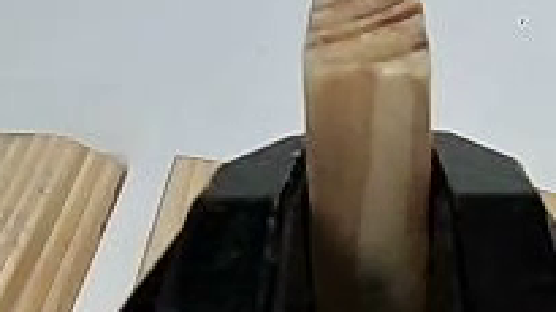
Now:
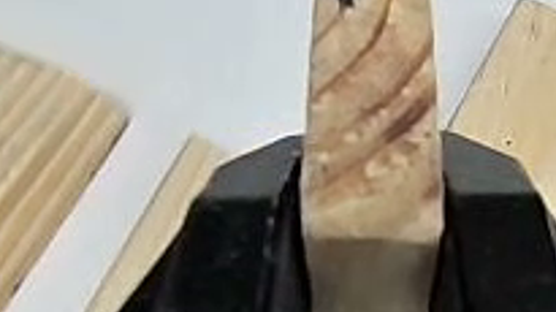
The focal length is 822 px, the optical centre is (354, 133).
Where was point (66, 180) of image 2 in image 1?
[73, 233]
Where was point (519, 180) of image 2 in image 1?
on the gripper
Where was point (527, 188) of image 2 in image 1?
on the gripper
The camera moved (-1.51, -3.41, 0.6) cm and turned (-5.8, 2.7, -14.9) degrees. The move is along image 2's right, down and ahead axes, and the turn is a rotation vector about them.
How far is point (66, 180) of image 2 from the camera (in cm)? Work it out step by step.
Match in image 1: (73, 233)
Lens distortion: small
Corrected for the turn = (73, 233) rotated by (5.8, -2.7, 14.9) degrees = (24, 70)
Shift in y = 70 − 180 = -110 px
Pixels from centre = 70 − 133 = -63 px
Depth = (focal length × move down − pixels from centre × move ahead) / shift = (822 × (-3.41) − (-63) × 0.6) / (-110) = (-2803.02 − (-37.8)) / (-110) = -2765.22 / (-110) = 25.1 cm
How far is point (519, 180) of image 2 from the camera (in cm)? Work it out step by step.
Match in image 1: it moves with the camera, so can't triangulate
Depth by eye ≈ 8.3 cm
